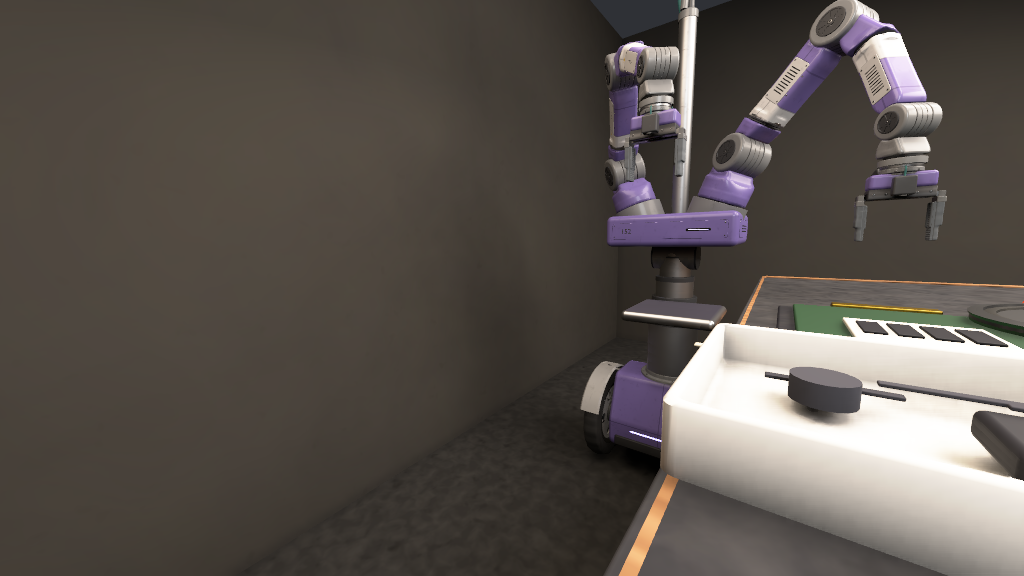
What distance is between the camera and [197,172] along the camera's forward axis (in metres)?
0.83

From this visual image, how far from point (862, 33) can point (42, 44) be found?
5.264 ft

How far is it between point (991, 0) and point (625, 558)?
3125 millimetres

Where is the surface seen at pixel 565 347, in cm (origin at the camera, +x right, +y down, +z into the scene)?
(34.9, 38.8, 234.0)

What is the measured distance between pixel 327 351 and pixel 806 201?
2.73m

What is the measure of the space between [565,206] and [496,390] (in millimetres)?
1172

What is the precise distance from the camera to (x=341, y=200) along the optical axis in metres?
1.10

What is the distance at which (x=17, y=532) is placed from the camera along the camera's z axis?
660 millimetres

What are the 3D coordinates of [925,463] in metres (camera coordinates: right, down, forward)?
(0.165, 0.070, 0.143)

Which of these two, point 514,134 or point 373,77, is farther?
point 514,134

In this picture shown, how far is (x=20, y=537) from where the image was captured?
663 millimetres

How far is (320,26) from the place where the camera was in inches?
40.01

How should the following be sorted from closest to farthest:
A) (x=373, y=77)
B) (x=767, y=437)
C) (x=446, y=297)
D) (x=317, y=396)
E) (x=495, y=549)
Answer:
1. (x=767, y=437)
2. (x=495, y=549)
3. (x=317, y=396)
4. (x=373, y=77)
5. (x=446, y=297)

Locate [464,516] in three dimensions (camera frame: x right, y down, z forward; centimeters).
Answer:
(-14.9, 71.7, 112.6)

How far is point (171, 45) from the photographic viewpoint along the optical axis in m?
0.78

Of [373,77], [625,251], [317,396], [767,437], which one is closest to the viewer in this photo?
[767,437]

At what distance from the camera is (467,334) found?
1587 millimetres

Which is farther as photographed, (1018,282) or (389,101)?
(1018,282)

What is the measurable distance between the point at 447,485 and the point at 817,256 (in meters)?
2.49

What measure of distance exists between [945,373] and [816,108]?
263.4 cm

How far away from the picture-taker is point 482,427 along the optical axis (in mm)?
1652

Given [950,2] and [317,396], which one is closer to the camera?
[317,396]

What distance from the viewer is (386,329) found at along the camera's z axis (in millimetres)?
1256
